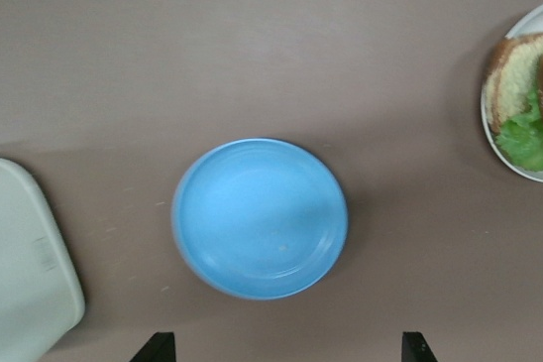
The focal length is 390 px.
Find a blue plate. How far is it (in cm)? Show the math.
Position in the image: (262, 217)
Opposite edges: (172, 219), (347, 219)
Apparent size = 347 - 172 = 175 px
Real size ≈ 20.3 cm
Depth = focal length × real size / apparent size = 390 × 20.3 / 175 = 45.2 cm
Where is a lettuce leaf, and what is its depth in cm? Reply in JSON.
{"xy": [523, 140], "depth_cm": 41.5}
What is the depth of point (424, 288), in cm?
50.4
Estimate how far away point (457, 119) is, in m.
0.444
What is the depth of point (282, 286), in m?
0.483
